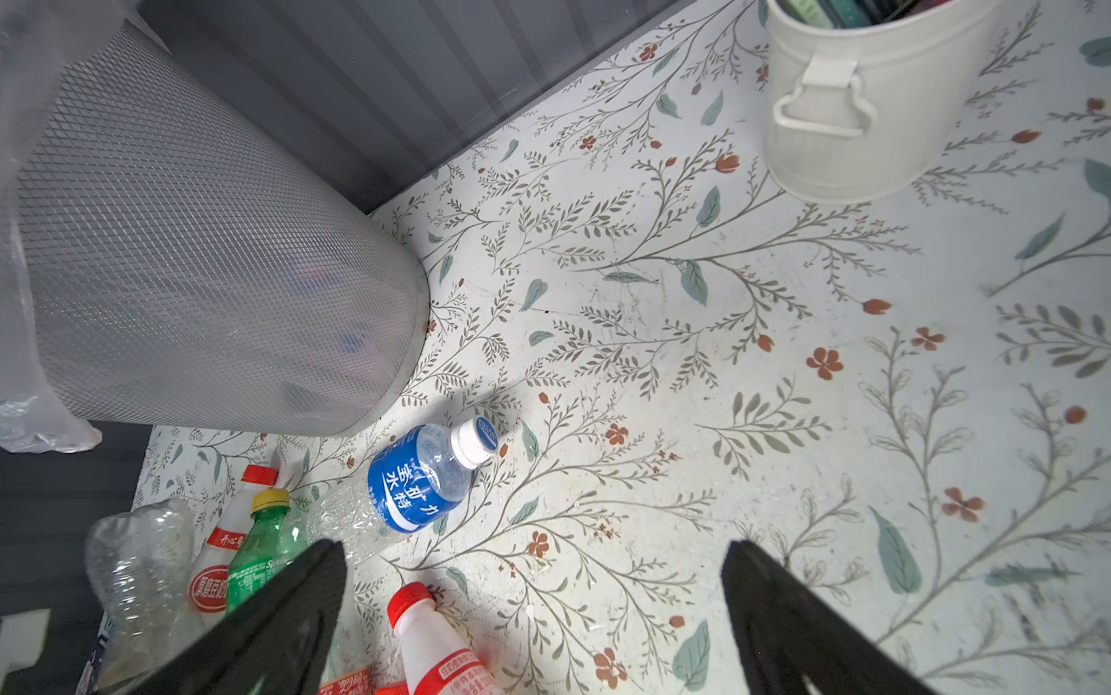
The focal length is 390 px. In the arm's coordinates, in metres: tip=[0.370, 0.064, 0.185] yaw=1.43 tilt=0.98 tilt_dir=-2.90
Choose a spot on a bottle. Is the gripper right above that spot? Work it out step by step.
Bottle: at (414, 483)
Where the gripper would land: (671, 538)
Error right in the picture: about -0.156 m
Error up in the picture: about 0.032 m
Picture right, in the arm's axes = (cos(yaw), sin(yaw)) = (cos(1.43), sin(1.43)) = (0.140, 0.990)
Picture up, in the arm's axes = (-sin(yaw), cos(yaw)) = (-0.990, 0.140)
Move = error right * picture right + error up * picture up = -0.156 * (0.140, 0.990) + 0.032 * (-0.990, 0.140) = (-0.054, -0.150) m
Target = tip + move = (0.370, 0.064) + (-0.054, -0.150) = (0.316, -0.086) m
Length of the move = sqrt((-0.054)^2 + (-0.150)^2) = 0.159 m
Lined up (within 0.02 m)? 0.159 >= 0.02, so no
